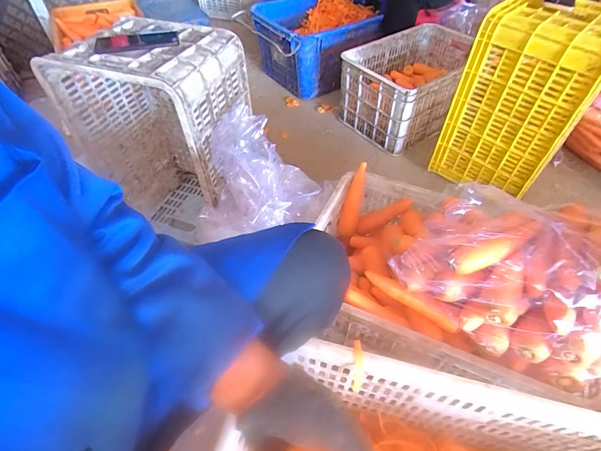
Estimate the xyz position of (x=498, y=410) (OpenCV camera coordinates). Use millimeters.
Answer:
(278, 258, 479)

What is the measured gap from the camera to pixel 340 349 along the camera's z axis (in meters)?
0.487

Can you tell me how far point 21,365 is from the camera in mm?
184

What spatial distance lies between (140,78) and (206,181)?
0.243m

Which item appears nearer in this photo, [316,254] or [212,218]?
[316,254]

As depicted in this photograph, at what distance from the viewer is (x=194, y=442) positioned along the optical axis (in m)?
0.557

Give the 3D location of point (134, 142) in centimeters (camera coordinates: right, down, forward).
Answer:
(-47.8, -23.9, 100.4)

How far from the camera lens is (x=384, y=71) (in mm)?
1429

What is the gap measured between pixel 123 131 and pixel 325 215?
0.632 m

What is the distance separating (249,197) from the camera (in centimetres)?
80.6

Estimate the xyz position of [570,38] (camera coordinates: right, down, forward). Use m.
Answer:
(0.615, -0.427, 0.760)

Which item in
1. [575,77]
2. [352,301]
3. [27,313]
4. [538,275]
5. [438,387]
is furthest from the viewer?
[575,77]

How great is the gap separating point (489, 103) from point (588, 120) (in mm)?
445

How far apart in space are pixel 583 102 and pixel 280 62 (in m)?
1.107

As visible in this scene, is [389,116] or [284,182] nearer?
[284,182]

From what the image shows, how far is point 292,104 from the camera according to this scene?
4.933ft

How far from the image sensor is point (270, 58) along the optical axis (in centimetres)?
154.2

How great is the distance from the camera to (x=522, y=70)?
2.701ft

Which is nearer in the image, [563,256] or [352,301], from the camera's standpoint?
[563,256]

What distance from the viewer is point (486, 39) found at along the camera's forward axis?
33.05 inches

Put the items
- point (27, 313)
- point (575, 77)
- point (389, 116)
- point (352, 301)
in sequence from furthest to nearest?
1. point (389, 116)
2. point (575, 77)
3. point (352, 301)
4. point (27, 313)

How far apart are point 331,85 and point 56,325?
147.1 cm

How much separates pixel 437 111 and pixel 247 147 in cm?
82.1
